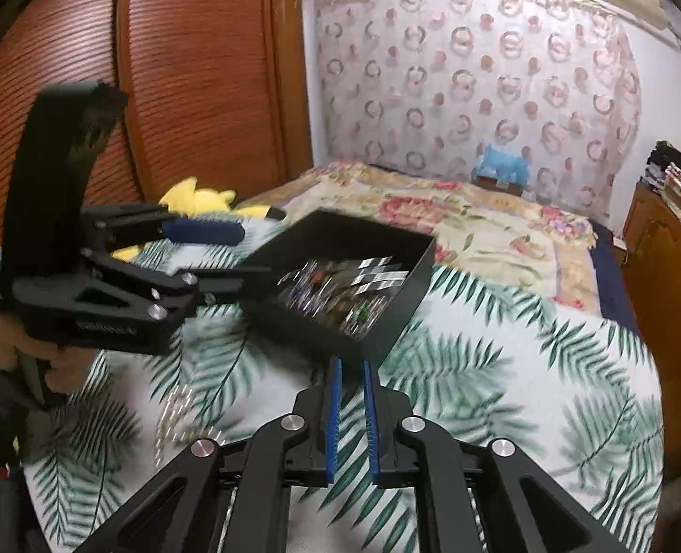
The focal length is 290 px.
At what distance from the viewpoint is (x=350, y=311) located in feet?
0.751

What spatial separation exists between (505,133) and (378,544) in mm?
2050

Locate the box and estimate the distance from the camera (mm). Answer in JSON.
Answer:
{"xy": [391, 317], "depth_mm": 188}

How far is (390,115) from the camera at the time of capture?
183.1cm

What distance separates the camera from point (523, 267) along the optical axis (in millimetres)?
740

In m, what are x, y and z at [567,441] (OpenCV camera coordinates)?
(0.155, 0.111, 0.128)

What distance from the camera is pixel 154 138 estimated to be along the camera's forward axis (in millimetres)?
765

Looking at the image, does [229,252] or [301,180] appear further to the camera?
[301,180]

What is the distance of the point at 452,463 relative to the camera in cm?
5.8

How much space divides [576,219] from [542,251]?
1.396 feet

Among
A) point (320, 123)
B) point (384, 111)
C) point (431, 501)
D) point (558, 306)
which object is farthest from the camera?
point (320, 123)

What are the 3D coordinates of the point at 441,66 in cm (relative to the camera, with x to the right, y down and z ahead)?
(63.4, -139.7, 144.4)

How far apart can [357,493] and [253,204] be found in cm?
105.1

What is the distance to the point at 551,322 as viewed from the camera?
0.704 ft

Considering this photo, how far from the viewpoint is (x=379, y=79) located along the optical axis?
1.706m

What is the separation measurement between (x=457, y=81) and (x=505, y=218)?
1154 mm

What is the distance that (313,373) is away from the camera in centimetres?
20.4

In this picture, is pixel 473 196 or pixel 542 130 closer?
pixel 473 196
